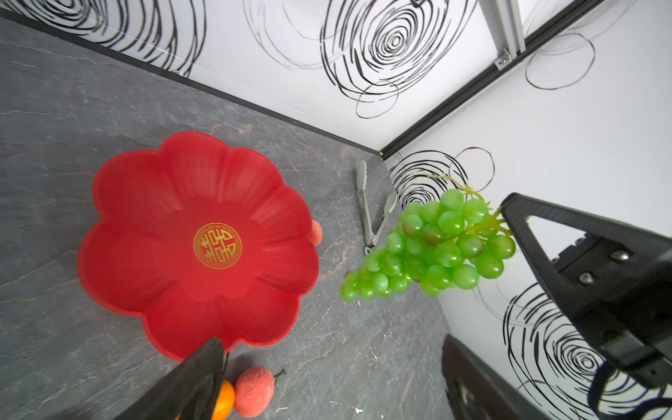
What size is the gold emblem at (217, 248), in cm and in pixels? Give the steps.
Physical size ≈ 5.7 cm
Opposite edges: (217, 223), (217, 268)
Size in the image = 268 - 223 = 45 px
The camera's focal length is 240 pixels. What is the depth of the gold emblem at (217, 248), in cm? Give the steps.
Distance = focal length · physical size / size in the image = 240 · 5.7 / 45 = 30.4 cm
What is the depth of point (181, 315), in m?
0.237
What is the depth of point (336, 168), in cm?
57.7
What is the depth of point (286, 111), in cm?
54.8
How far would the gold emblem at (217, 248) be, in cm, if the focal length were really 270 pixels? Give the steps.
Distance = focal length · physical size / size in the image = 270 · 5.7 / 45 = 34.2 cm
